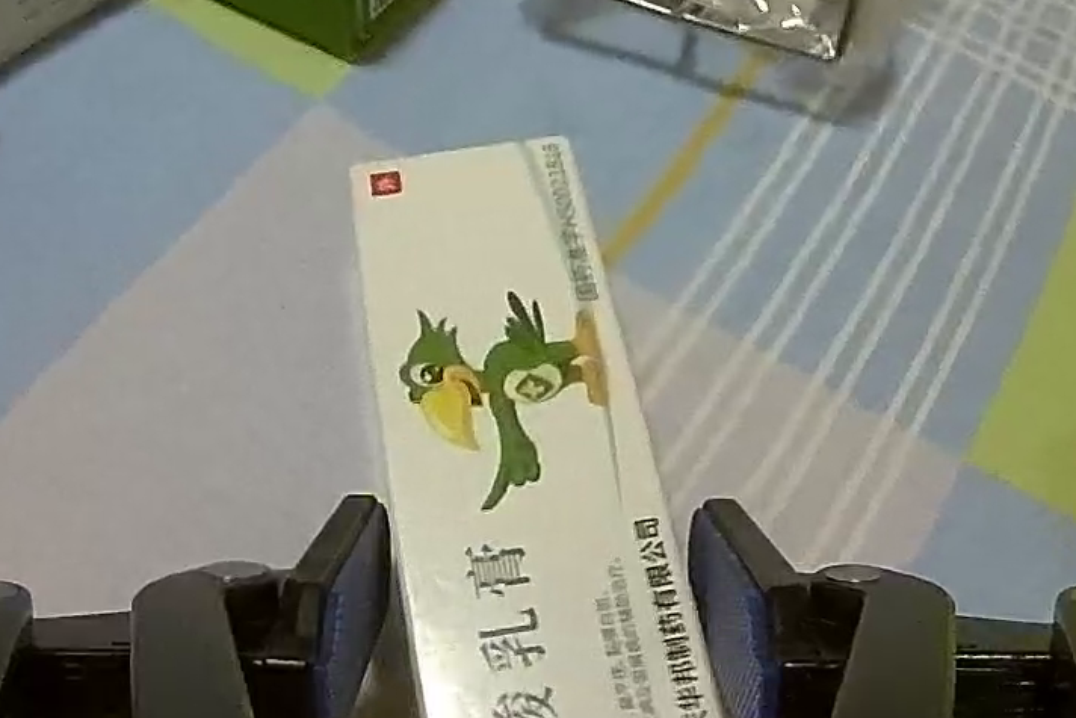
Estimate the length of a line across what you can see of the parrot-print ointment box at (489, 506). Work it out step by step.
Actual span ~ 3.2 cm
Opposite edges: (392, 523), (657, 478)
Span in pixels = sqrt((657 - 392)**2 + (523 - 478)**2) = 269 px
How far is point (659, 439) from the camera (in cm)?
18.6
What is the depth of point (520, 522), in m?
0.132
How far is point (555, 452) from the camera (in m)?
0.137
